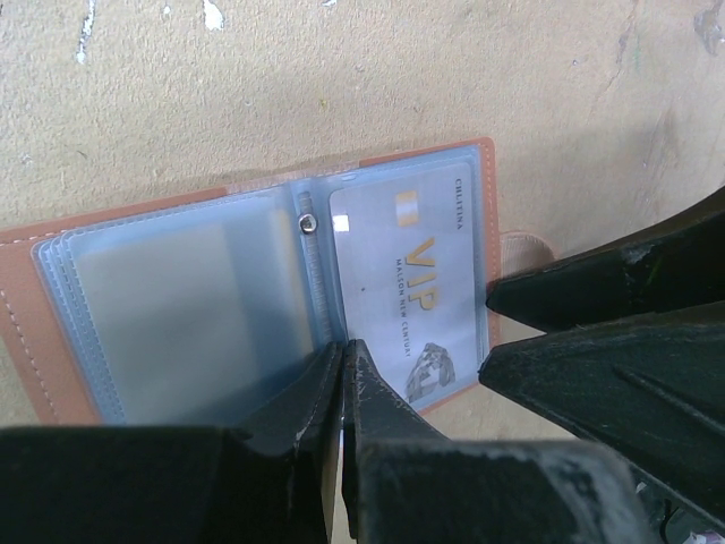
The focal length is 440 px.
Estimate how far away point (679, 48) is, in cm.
22.9
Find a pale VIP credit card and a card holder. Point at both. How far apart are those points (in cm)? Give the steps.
Pale VIP credit card: at (403, 229), depth ≈ 14.9 cm
Card holder: at (195, 308), depth ≈ 11.8 cm
Gap in the image plane ≈ 6.3 cm
Depth gap = 14.9 - 11.8 = 3.1 cm
Straight-line distance = sqrt(gap in the image plane^2 + depth gap^2) = sqrt(6.3^2 + 3.1^2) = 7.0 cm
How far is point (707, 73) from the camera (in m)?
0.249
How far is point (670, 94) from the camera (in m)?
0.233
